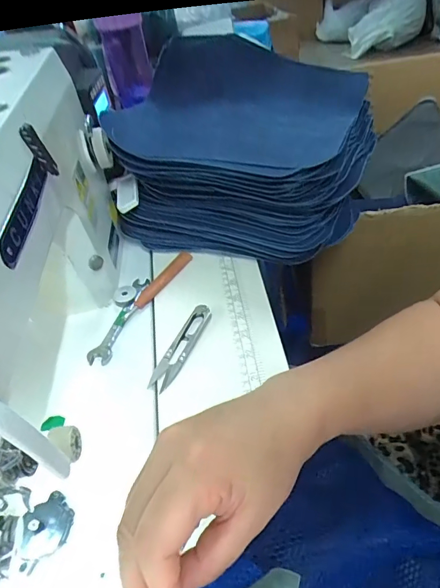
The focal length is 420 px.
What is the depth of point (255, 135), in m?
0.47
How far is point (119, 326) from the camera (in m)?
0.44
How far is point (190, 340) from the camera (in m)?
0.41
